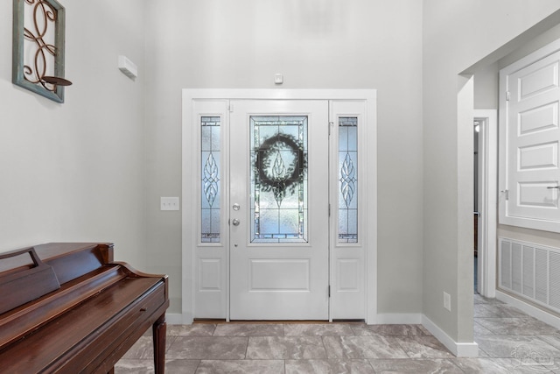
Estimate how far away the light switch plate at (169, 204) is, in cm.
264.3
